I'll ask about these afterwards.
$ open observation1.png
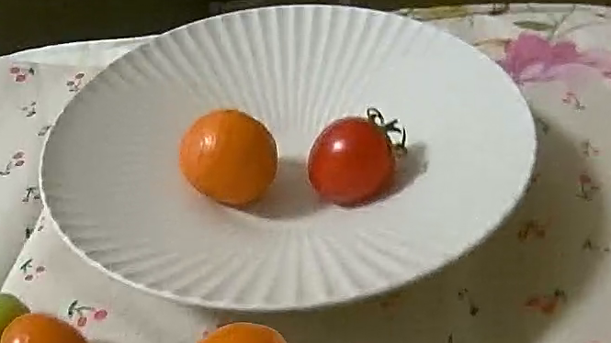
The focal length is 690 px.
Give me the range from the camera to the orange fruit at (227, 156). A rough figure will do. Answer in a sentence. The depth is 281 mm.
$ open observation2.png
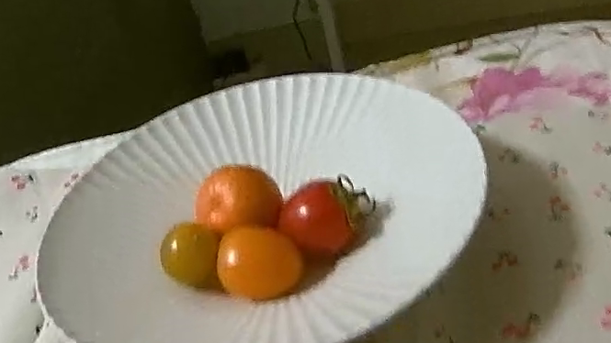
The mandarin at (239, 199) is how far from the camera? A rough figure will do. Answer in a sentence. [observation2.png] I'd estimate 313 mm.
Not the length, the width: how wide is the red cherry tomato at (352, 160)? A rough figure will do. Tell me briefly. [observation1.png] Looks like 37 mm.
